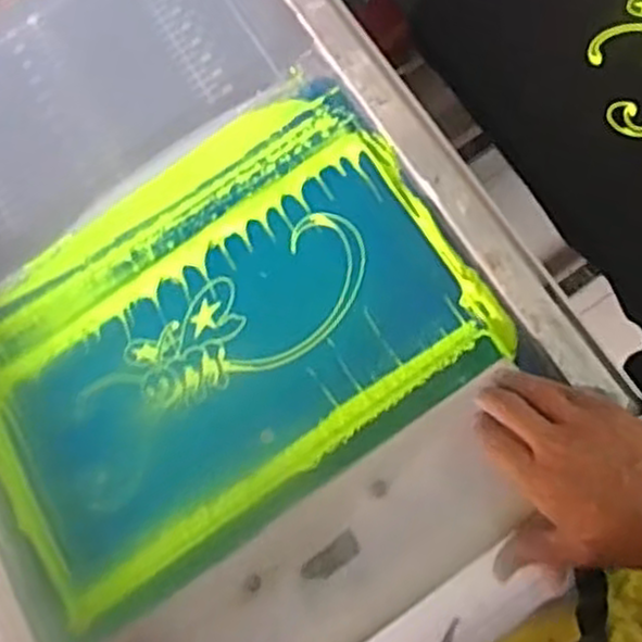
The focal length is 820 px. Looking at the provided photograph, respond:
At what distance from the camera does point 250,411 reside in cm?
64.0

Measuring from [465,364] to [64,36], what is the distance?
1.557 feet

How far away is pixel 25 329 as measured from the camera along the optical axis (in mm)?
701

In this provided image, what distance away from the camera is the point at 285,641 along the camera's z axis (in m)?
0.556

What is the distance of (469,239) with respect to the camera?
593 millimetres

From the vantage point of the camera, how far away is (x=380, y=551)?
0.548m

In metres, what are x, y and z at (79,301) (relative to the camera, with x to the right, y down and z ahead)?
(-0.188, -0.021, 0.686)

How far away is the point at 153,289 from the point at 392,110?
23.7cm

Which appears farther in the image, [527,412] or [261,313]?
[261,313]

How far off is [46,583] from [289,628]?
7.87 inches

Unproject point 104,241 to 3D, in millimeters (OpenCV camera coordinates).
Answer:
(-173, -69, 692)

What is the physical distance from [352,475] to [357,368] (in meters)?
0.080

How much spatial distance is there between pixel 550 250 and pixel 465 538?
12.60 inches

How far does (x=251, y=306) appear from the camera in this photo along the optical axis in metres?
0.654

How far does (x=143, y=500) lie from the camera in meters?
0.651

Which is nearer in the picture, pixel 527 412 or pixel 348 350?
pixel 527 412

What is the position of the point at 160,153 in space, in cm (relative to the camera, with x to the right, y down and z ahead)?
(-13.4, -14.5, 70.3)

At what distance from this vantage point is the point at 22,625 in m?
0.645

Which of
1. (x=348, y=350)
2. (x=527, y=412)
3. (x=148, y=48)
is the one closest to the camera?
(x=527, y=412)

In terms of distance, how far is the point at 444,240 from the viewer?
622 millimetres

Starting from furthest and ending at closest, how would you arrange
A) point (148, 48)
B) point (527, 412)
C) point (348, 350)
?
point (148, 48)
point (348, 350)
point (527, 412)

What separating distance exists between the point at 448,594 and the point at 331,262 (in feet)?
0.948

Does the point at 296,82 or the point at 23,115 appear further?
the point at 23,115
